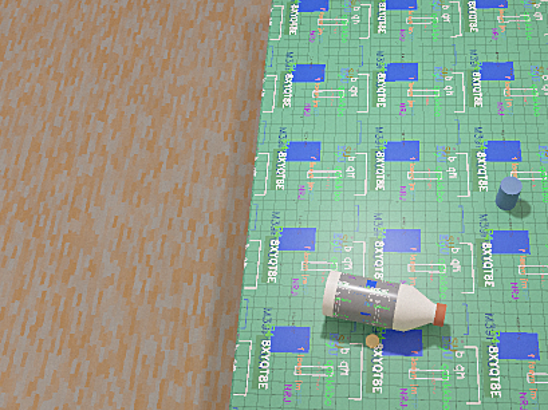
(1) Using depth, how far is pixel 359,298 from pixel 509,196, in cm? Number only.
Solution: 26.4
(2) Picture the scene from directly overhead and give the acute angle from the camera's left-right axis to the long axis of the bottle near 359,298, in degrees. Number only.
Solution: 15
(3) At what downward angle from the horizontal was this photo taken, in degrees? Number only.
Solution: 61
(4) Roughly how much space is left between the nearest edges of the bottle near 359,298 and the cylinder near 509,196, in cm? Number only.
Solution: 18.3
